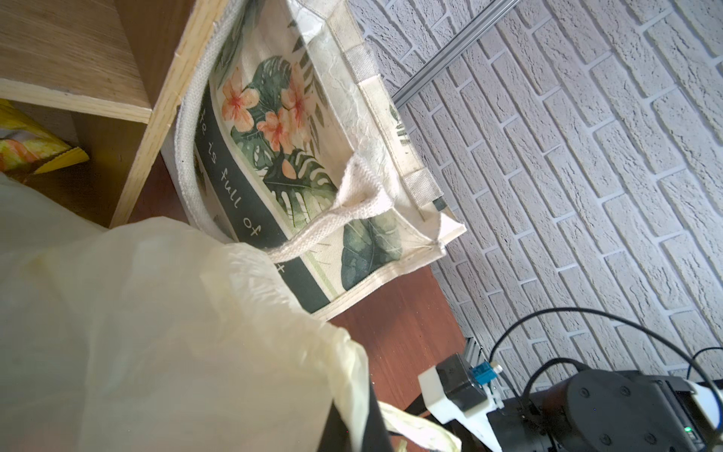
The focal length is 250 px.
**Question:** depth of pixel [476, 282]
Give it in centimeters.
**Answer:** 78.0 cm

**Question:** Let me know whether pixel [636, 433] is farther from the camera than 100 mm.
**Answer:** yes

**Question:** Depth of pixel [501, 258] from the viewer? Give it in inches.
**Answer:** 28.8 in

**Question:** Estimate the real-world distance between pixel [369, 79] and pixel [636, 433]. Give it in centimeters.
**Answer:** 36.8 cm

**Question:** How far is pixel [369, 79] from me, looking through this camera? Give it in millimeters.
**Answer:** 294 mm

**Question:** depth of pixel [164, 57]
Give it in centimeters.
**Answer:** 13.2 cm

